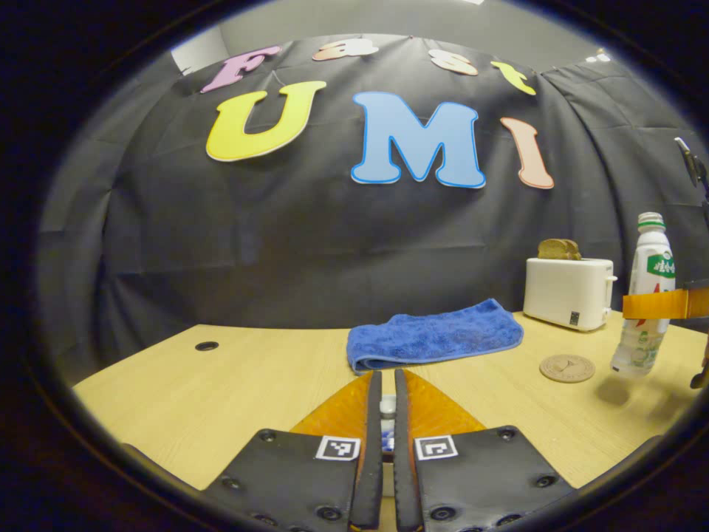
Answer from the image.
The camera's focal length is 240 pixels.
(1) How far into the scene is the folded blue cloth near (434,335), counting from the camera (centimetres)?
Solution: 39.8 centimetres from the camera.
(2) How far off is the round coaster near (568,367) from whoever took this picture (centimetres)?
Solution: That's 21.3 centimetres.
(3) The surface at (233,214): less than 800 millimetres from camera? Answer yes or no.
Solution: Yes.
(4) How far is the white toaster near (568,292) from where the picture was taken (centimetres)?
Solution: It's roughly 34.8 centimetres from the lens.
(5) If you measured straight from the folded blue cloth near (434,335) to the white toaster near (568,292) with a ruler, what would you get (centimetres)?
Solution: 31.8 centimetres
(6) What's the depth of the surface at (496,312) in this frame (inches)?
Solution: Estimated at 17.6 inches.
